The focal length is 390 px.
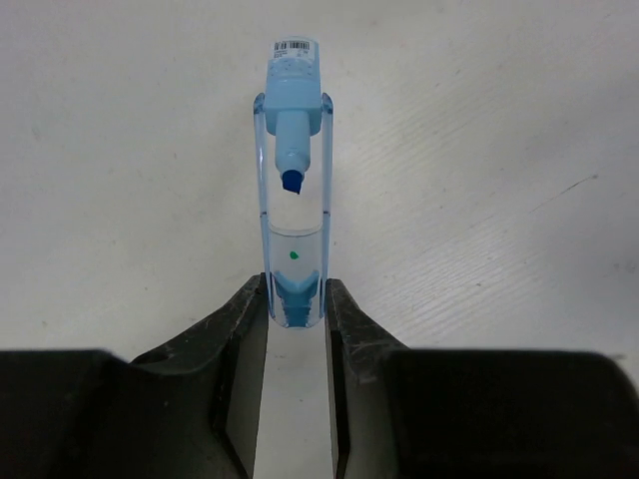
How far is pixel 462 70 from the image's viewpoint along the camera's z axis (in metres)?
0.234

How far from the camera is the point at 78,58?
24.8 centimetres

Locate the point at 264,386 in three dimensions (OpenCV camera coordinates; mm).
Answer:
(-29, 87, 237)

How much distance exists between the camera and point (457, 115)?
23.3 cm

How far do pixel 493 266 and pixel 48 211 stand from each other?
0.912 feet

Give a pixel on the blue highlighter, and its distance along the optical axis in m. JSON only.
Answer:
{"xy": [292, 95], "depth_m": 0.121}

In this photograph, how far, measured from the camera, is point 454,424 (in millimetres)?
30

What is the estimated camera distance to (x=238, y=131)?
0.241m

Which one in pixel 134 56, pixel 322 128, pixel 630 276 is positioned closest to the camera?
pixel 322 128

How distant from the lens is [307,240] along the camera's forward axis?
0.439ft

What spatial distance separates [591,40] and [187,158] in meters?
0.252

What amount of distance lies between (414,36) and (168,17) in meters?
0.155

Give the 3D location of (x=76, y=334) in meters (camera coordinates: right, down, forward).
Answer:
(-0.149, 0.058, 0.245)

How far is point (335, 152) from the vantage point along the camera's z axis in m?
0.238

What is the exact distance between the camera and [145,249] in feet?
0.798

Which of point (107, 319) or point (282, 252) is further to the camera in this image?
point (107, 319)

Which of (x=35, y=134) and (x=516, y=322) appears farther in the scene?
(x=35, y=134)

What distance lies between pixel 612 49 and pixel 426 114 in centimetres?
11.4
